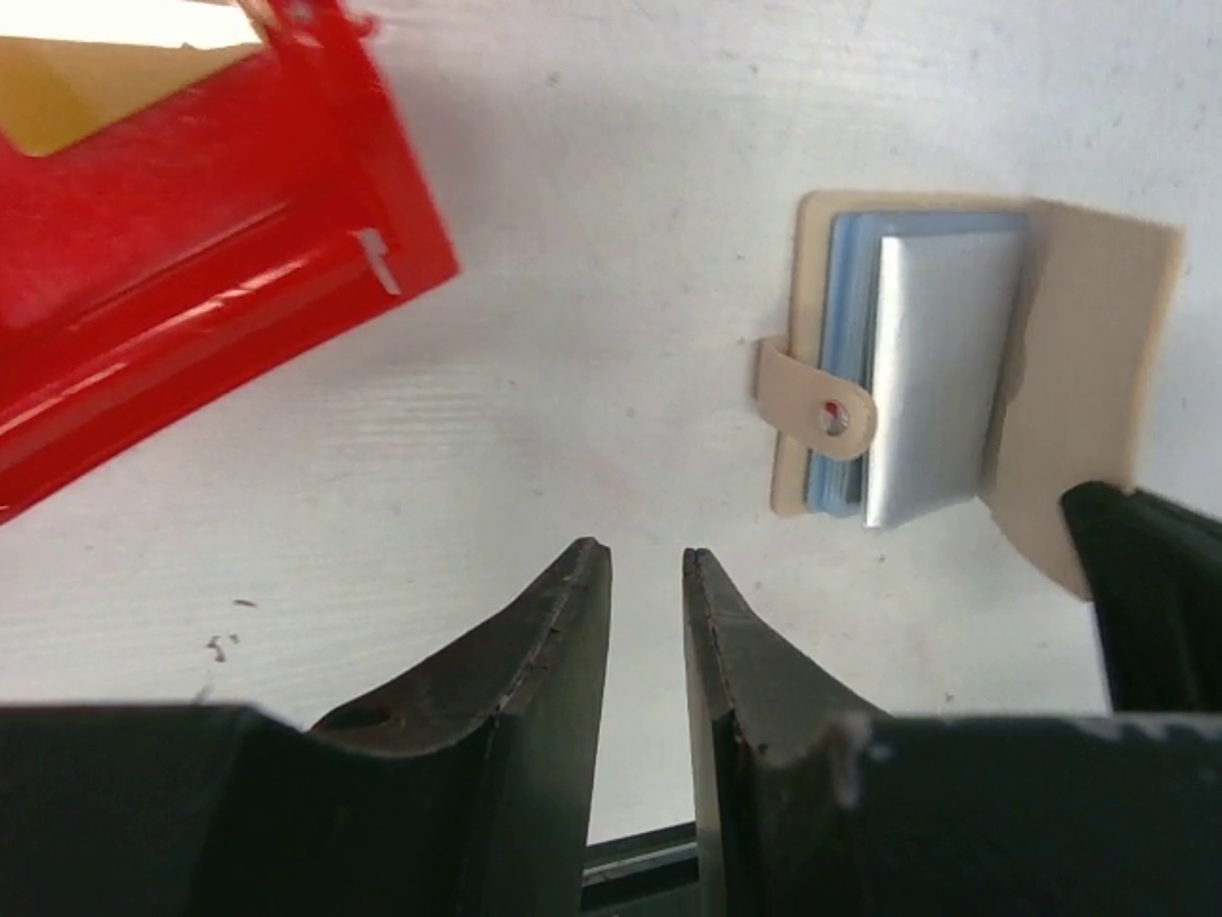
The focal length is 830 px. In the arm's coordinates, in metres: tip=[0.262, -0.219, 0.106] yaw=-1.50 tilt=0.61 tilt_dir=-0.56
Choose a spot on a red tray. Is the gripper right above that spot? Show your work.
Red tray: pixel (100, 277)
Where the gripper would land: (523, 402)
Offset right in the image ≈ -0.093 m
Offset up in the image ≈ 0.042 m
Image right, in the arm's axes = (cos(yaw), sin(yaw)) = (cos(-1.50), sin(-1.50)) = (0.071, -0.997)
Image up, in the arm's axes = (-sin(yaw), cos(yaw)) = (0.997, 0.071)
Move = offset right · image right + offset up · image up = -0.093 · (0.071, -0.997) + 0.042 · (0.997, 0.071) = (0.035, 0.096) m
Goal = tip + move = (0.262, -0.219) + (0.035, 0.096) = (0.297, -0.123) m
Distance to move = √(0.035² + 0.096²) = 0.102 m
Lined up (within 0.02 m)? 0.102 ≥ 0.02, so no
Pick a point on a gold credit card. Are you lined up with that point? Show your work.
Gold credit card: pixel (65, 65)
Where the gripper would land: (523, 402)
Offset right in the image ≈ -0.089 m
Offset up in the image ≈ 0.085 m
Image right, in the arm's axes = (cos(yaw), sin(yaw)) = (cos(-1.50), sin(-1.50)) = (0.071, -0.997)
Image up, in the arm's axes = (-sin(yaw), cos(yaw)) = (0.997, 0.071)
Move = offset right · image right + offset up · image up = -0.089 · (0.071, -0.997) + 0.085 · (0.997, 0.071) = (0.078, 0.095) m
Goal = tip + move = (0.262, -0.219) + (0.078, 0.095) = (0.340, -0.124) m
Distance to move = √(0.078² + 0.095²) = 0.123 m
Lined up (within 0.02 m)? 0.123 ≥ 0.02, so no
